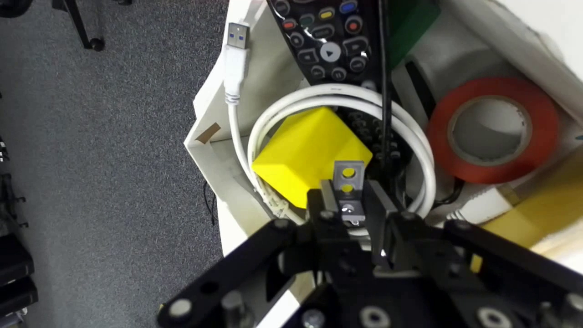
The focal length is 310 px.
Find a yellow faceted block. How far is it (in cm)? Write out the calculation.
Pixel: (314, 141)
Edges: (275, 189), (345, 124)
Apparent size = √((345 − 275)² + (189 − 124)²) = 96 px
Real size ≈ 6.2 cm
Distance = focal length × real size / apparent size = 310 × 6.2 / 96 = 20.0 cm
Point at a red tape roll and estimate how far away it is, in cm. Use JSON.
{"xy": [511, 89], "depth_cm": 18.1}
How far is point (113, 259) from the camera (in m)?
2.34
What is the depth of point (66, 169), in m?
2.45
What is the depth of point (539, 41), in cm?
11.4
